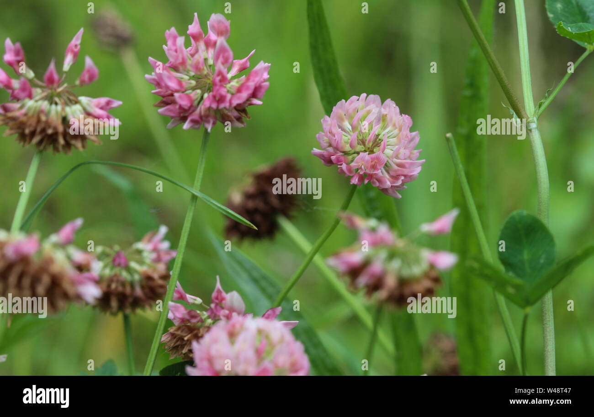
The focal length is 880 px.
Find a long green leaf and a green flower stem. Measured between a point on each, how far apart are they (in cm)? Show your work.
Long green leaf: pixel (142, 170), depth: about 17.1 cm
Green flower stem: pixel (178, 257), depth: about 16.4 cm
Offset across the image: about 1.8 cm
Depth offset = 17.1 - 16.4 = 0.7 cm
Total distance = sqrt(offset across the image^2 + depth offset^2) = sqrt(1.8^2 + 0.7^2) = 1.9 cm
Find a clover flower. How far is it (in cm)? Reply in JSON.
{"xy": [204, 319], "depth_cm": 17.0}
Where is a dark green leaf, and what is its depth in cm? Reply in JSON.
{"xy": [266, 299], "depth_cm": 22.3}
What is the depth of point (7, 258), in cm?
13.9
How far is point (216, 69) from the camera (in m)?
0.167
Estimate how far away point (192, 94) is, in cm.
17.0
